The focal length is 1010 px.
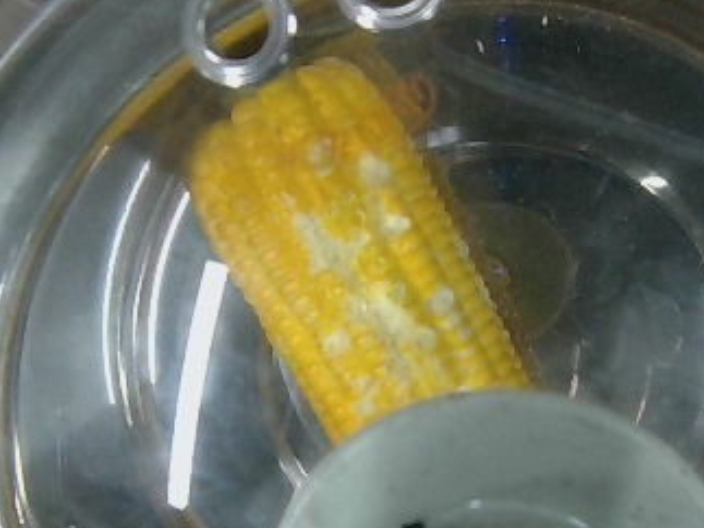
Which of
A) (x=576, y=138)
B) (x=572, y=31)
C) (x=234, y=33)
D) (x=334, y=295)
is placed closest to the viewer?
(x=234, y=33)

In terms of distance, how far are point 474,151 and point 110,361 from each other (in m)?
0.11

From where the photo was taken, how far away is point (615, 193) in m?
0.27

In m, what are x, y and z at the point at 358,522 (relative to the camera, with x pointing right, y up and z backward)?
(0.001, -0.037, -0.145)

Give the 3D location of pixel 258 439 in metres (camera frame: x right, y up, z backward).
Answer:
(-0.025, -0.048, -0.275)

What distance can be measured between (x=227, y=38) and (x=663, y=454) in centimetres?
10.1

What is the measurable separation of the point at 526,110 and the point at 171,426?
122mm

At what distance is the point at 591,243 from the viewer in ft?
0.89

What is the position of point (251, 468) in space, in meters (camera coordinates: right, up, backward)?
(-0.027, -0.056, -0.275)

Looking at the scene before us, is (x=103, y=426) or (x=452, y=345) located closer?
(x=452, y=345)

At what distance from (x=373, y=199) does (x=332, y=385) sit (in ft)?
0.14

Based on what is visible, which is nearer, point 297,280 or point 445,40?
point 297,280

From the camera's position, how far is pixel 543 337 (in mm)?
278

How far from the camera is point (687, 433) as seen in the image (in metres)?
0.27

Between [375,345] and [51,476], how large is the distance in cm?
7.7

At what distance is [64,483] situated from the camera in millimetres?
231

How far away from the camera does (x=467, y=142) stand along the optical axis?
0.27 m

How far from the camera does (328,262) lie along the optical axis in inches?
8.41

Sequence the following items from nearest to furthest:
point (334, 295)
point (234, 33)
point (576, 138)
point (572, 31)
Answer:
point (234, 33), point (334, 295), point (572, 31), point (576, 138)

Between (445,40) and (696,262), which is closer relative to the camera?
(445,40)

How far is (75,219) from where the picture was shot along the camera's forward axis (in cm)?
19.8

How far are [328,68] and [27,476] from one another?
0.342ft

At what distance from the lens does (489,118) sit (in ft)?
0.86
